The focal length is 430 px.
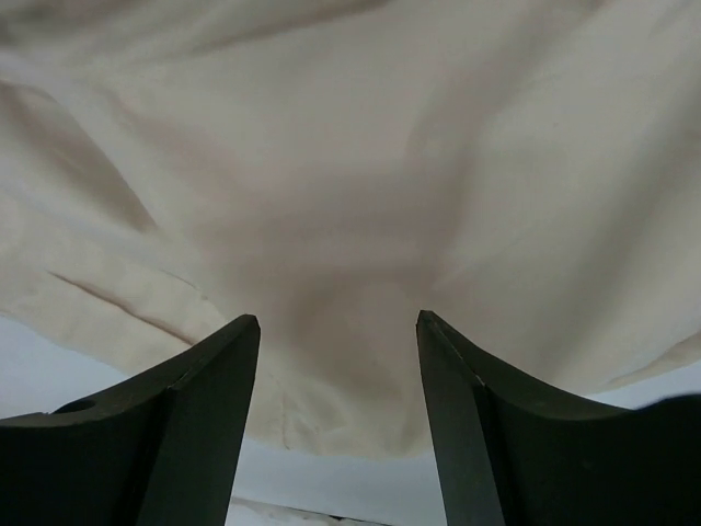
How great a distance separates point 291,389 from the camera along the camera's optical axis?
0.819ft

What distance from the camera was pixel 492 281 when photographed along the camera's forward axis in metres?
0.201

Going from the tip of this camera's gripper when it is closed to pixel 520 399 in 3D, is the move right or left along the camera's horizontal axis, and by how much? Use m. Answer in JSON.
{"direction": "right", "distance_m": 0.034}

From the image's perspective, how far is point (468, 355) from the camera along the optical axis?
101 millimetres

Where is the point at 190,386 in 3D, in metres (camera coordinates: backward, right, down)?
(-0.087, -0.033, 0.024)

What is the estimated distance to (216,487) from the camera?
0.336 ft

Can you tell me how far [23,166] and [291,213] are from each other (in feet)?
0.615

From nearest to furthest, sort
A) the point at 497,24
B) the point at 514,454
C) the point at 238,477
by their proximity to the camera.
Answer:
1. the point at 514,454
2. the point at 497,24
3. the point at 238,477

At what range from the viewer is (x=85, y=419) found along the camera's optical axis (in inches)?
2.49

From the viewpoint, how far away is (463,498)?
90mm

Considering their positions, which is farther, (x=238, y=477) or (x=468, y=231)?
(x=238, y=477)

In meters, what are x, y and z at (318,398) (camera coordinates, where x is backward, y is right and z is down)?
(-0.245, -0.020, 0.075)

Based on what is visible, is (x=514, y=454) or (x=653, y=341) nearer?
(x=514, y=454)

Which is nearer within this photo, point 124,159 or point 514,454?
point 514,454

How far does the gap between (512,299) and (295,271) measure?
109 mm

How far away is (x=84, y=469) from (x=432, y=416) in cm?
9.3

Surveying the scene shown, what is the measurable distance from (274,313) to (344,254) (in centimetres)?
5.4

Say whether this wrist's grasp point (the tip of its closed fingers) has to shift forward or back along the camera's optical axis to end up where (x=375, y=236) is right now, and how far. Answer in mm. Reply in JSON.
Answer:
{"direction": "forward", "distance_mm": 62}

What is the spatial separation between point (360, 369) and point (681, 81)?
0.188 m

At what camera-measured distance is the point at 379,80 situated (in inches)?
7.37

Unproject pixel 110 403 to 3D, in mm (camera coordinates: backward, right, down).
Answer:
(-75, -42, 24)

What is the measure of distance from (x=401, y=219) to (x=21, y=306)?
0.302 meters

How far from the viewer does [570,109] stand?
0.553ft

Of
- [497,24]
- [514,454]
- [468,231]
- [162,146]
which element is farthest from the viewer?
[162,146]

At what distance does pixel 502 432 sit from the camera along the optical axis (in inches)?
2.58

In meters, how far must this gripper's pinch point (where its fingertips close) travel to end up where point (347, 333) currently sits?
0.088

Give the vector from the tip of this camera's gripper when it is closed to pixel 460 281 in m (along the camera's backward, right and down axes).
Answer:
(-0.057, 0.057, -0.012)
